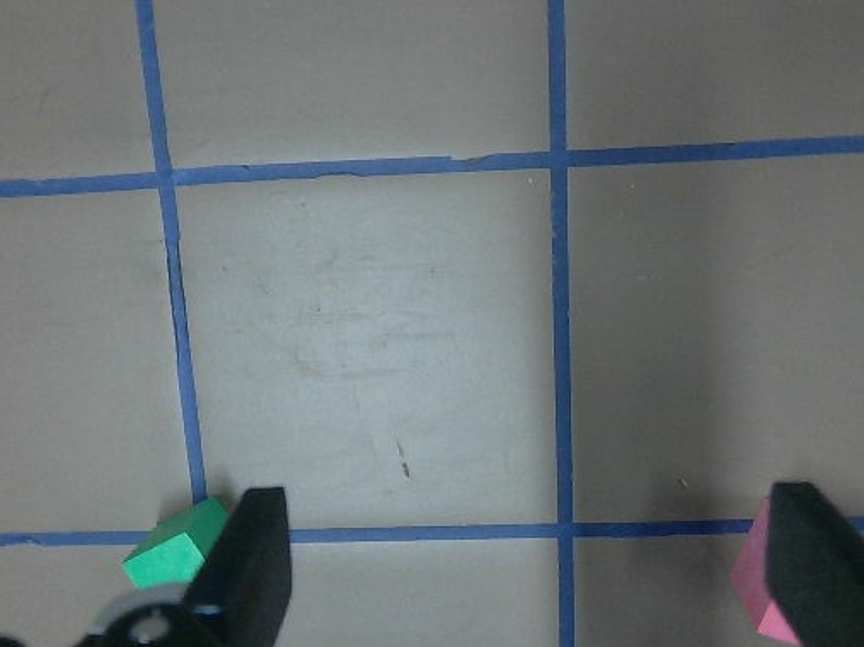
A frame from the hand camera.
Turned a quarter turn clockwise, would the pink cube at (750, 571) sit above the green cube at (174, 550) in the picture? no
If the pink cube at (750, 571) is dragged toward the green cube at (174, 550), which side of the pink cube at (750, 571) trails, left or right? right
